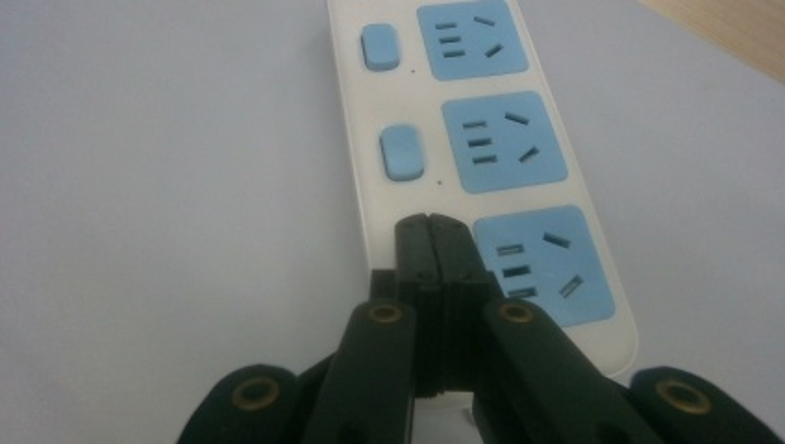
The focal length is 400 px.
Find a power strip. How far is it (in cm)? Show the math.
Position in the image: (461, 152)
Endpoints: (363, 226), (572, 151)
Apparent size = sqrt((572 - 363)^2 + (226 - 151)^2) = 222 px
Actual size ≈ 7.2 cm
Depth = focal length * actual size / apparent size = 400 * 7.2 / 222 = 13.0 cm
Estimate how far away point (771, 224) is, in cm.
15.8
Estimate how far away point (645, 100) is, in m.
0.176
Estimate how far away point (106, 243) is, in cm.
14.2
